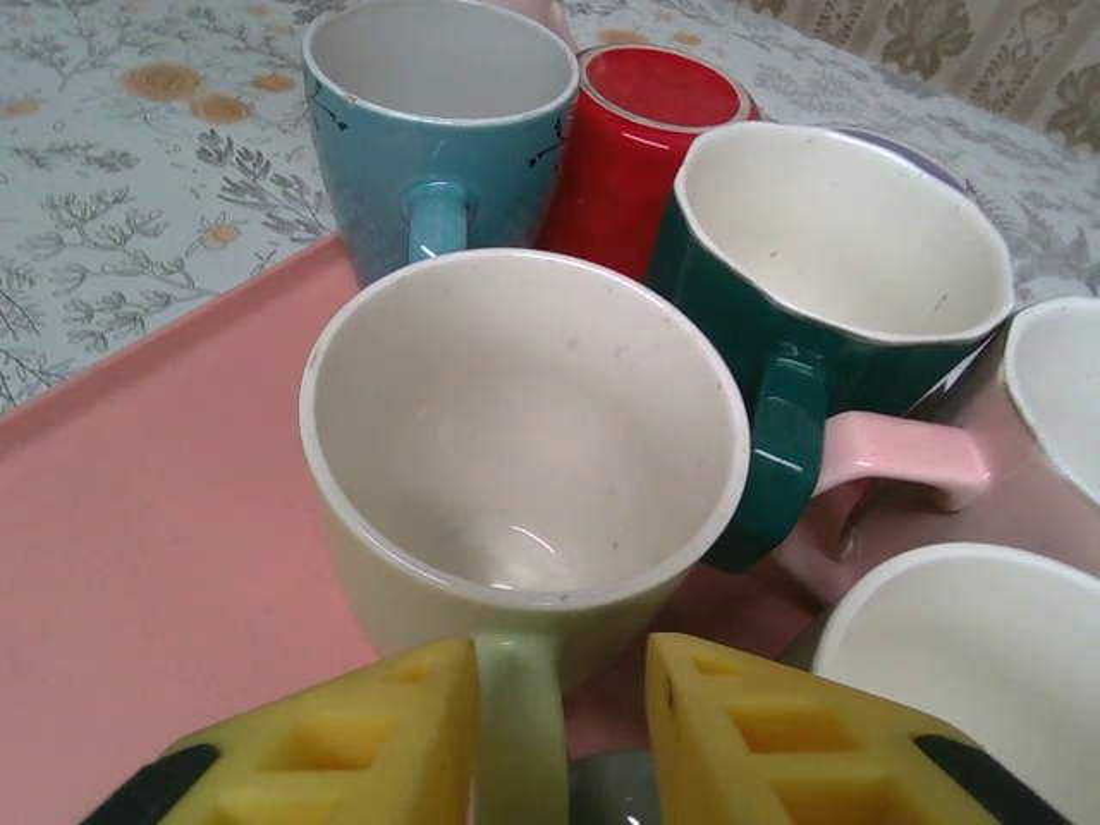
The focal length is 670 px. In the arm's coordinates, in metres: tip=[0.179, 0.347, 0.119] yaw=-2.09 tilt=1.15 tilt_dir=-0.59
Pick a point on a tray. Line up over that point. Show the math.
Tray: at (169, 592)
Where the gripper would land: (557, 682)
Offset right in the image ≈ -0.097 m
Offset up in the image ≈ 0.051 m
Image right, in the arm's axes = (cos(yaw), sin(yaw)) = (cos(-2.09), sin(-2.09)) = (-0.496, -0.868)
Image up, in the arm's axes = (-sin(yaw), cos(yaw)) = (0.868, -0.496)
Move = offset right · image right + offset up · image up = -0.097 · (-0.496, -0.868) + 0.051 · (0.868, -0.496) = (0.092, 0.059) m
Target = tip + move = (0.179, 0.347) + (0.092, 0.059) = (0.271, 0.406) m
Distance to move = √(0.092² + 0.059²) = 0.109 m
Lined up before the move (within 0.02 m)? 0.109 ≥ 0.02, so no
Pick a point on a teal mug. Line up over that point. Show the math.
Teal mug: at (843, 275)
Where the gripper would land: (557, 682)
Offset right in the image ≈ 0.084 m
Offset up in the image ≈ 0.115 m
Image right, in the arm's axes = (cos(yaw), sin(yaw)) = (cos(-2.09), sin(-2.09)) = (-0.496, -0.868)
Image up, in the arm's axes = (-sin(yaw), cos(yaw)) = (0.868, -0.496)
Move = offset right · image right + offset up · image up = 0.084 · (-0.496, -0.868) + 0.115 · (0.868, -0.496) = (0.058, -0.130) m
Target = tip + move = (0.179, 0.347) + (0.058, -0.130) = (0.237, 0.217) m
Distance to move = √(0.058² + (-0.130)²) = 0.142 m
Lined up before the move (within 0.02 m)? 0.142 ≥ 0.02, so no
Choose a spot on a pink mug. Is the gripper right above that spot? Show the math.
Pink mug: at (1018, 459)
Where the gripper would land: (557, 682)
Offset right in the image ≈ 0.088 m
Offset up in the image ≈ 0.040 m
Image right, in the arm's axes = (cos(yaw), sin(yaw)) = (cos(-2.09), sin(-2.09)) = (-0.496, -0.868)
Image up, in the arm's axes = (-sin(yaw), cos(yaw)) = (0.868, -0.496)
Move = offset right · image right + offset up · image up = 0.088 · (-0.496, -0.868) + 0.040 · (0.868, -0.496) = (-0.009, -0.096) m
Target = tip + move = (0.179, 0.347) + (-0.009, -0.096) = (0.170, 0.251) m
Distance to move = √((-0.009)² + (-0.096)²) = 0.096 m
Lined up (within 0.02 m)? 0.096 ≥ 0.02, so no
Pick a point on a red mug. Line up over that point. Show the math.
Red mug: at (647, 98)
Where the gripper would land: (557, 682)
Offset right in the image ≈ 0.039 m
Offset up in the image ≈ 0.216 m
Image right, in the arm's axes = (cos(yaw), sin(yaw)) = (cos(-2.09), sin(-2.09)) = (-0.496, -0.868)
Image up, in the arm's axes = (-sin(yaw), cos(yaw)) = (0.868, -0.496)
Move = offset right · image right + offset up · image up = 0.039 · (-0.496, -0.868) + 0.216 · (0.868, -0.496) = (0.168, -0.141) m
Target = tip + move = (0.179, 0.347) + (0.168, -0.141) = (0.347, 0.206) m
Distance to move = √(0.168² + (-0.141)²) = 0.219 m
Lined up before the move (within 0.02 m)? 0.219 ≥ 0.02, so no
